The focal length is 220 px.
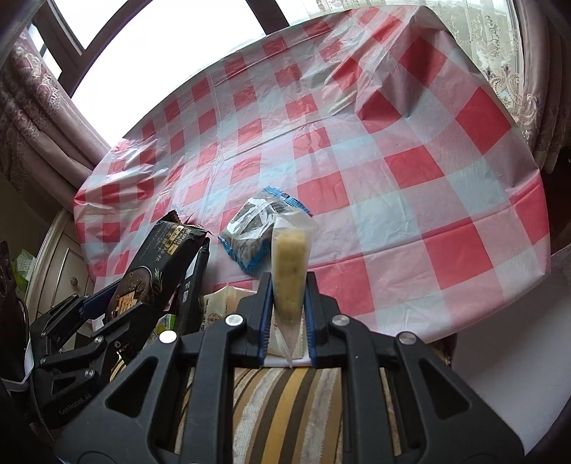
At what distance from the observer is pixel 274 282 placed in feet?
0.370

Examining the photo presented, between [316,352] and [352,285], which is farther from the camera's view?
[352,285]

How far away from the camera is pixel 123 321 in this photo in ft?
0.347

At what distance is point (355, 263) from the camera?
0.183m

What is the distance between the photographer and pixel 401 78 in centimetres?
21.5

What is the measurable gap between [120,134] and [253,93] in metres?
0.562

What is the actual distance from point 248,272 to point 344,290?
10.4cm

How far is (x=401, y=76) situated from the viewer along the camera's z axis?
0.212 meters

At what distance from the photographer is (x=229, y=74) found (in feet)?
1.462

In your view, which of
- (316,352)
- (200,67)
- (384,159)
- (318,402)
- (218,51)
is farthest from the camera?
(218,51)

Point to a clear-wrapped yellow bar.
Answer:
(289,271)

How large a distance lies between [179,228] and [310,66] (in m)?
0.411

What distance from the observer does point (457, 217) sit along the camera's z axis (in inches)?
6.27

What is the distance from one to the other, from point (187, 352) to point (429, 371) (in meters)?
0.086

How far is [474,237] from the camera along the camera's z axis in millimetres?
142

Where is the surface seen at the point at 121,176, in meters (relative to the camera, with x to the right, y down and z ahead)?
(-0.466, -0.126, 0.473)

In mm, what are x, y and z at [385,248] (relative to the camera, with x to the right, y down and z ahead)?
(85, 23, 179)

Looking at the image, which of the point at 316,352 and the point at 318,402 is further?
the point at 318,402
